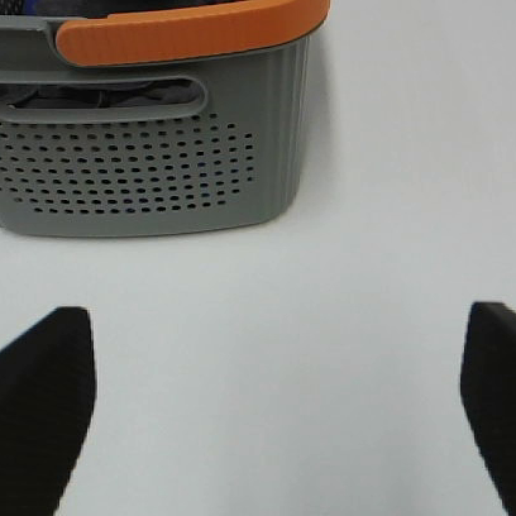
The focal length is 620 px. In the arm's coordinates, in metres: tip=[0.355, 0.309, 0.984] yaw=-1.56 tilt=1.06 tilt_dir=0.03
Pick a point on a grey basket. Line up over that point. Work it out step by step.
Grey basket: pixel (213, 162)
Spot straight below the gripper: below the image
Error right in the image ≈ -0.042 m
Error up in the image ≈ 0.211 m
Image right, in the arm's axes = (cos(yaw), sin(yaw)) = (cos(-1.56), sin(-1.56)) = (0.011, -1.000)
Image up, in the arm's axes = (-sin(yaw), cos(yaw)) = (1.000, 0.011)
Move = error right × image right + error up × image up = -0.042 × (0.011, -1.000) + 0.211 × (1.000, 0.011) = (0.211, 0.044) m
New position = tip + move = (0.355, 0.309) + (0.211, 0.044) = (0.566, 0.353) m
Length of the move = √(0.211² + 0.044²) = 0.216 m
Already lined up (within 0.02 m)? 0.216 ≥ 0.02, so no
